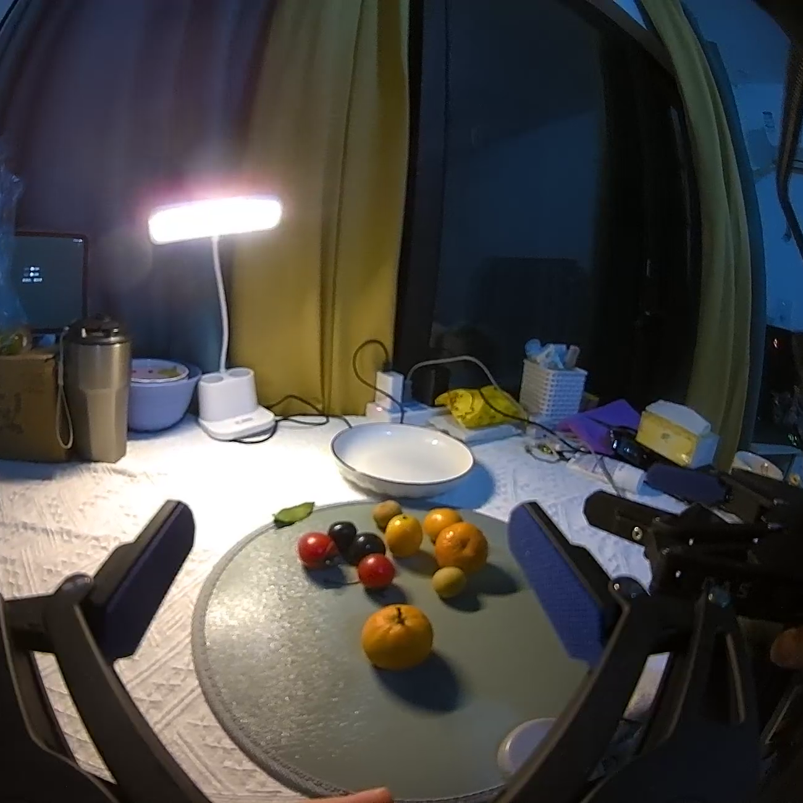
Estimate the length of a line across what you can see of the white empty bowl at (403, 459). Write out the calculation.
Physical size ≈ 17.1 cm
Opposite edges: (333, 455), (473, 467)
Size in the image = √((473 − 333)² + (467 − 455)²) = 141 px
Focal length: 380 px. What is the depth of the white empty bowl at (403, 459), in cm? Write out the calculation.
Depth = focal length × physical size ÷ size in the image = 380 × 17.1 ÷ 141 = 46.1 cm
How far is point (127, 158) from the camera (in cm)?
42.4
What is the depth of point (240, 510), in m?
0.353
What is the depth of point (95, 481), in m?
0.346
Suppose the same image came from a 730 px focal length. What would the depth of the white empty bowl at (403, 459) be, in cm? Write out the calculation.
Depth = focal length × physical size ÷ size in the image = 730 × 17.1 ÷ 141 = 88.5 cm
